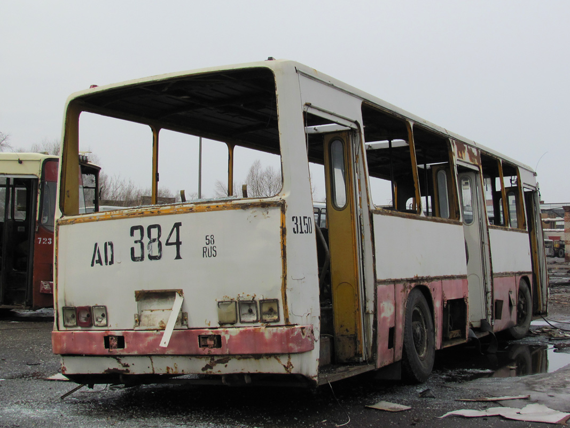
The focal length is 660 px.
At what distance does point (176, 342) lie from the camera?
5.05 metres

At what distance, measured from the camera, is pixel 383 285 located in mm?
6093

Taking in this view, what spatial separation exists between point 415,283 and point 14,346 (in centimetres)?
602

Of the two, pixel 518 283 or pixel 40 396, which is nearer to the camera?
pixel 40 396

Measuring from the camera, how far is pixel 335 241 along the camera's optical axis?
19.5 feet

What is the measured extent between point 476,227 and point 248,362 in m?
5.41

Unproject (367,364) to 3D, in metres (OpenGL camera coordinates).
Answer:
(0.73, -1.33, -5.79)

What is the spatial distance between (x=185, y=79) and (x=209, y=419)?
109 inches

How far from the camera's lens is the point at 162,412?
5.49 metres

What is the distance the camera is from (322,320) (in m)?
5.82

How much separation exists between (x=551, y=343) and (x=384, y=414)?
19.8ft

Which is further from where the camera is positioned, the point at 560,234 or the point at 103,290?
the point at 560,234

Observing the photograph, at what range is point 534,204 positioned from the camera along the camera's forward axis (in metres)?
12.3

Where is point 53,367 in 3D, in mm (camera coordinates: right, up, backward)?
(-2777, -1837, -7871)

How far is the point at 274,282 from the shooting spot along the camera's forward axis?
15.8ft

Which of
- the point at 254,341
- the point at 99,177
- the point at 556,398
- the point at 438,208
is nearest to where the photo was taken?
the point at 254,341

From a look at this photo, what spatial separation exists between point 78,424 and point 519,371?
5255 mm

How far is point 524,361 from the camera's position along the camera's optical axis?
865 cm

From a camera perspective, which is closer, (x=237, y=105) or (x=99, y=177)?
(x=237, y=105)

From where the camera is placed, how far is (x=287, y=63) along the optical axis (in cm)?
511

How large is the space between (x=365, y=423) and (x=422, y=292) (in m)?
2.41

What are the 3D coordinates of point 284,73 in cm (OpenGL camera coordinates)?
(0, 109, -507)

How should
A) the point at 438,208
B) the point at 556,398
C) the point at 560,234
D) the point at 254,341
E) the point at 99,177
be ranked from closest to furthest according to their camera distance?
1. the point at 254,341
2. the point at 556,398
3. the point at 438,208
4. the point at 99,177
5. the point at 560,234
